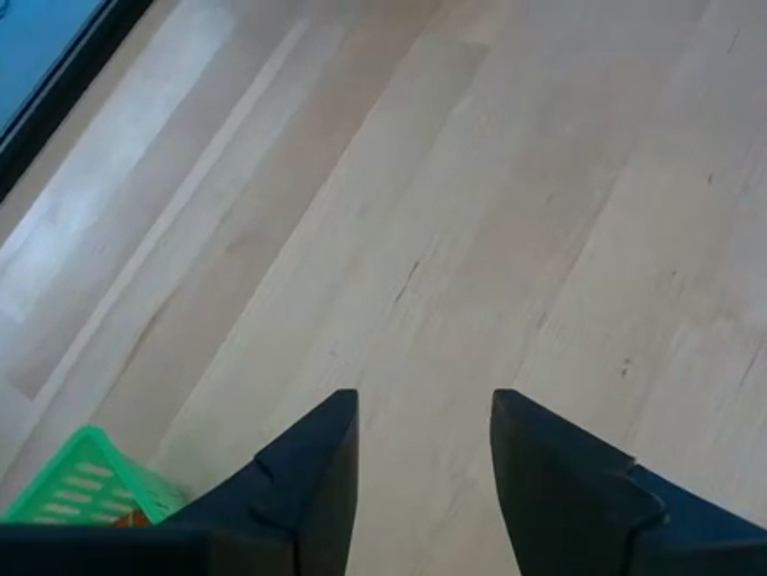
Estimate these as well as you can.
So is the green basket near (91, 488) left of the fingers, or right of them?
Looks like left.
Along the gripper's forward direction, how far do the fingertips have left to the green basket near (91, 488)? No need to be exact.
10 centimetres more.
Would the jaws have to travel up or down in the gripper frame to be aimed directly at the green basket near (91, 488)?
Move the gripper down.
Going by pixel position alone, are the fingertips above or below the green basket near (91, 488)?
The fingertips appear above the green basket near (91, 488) in the frame.
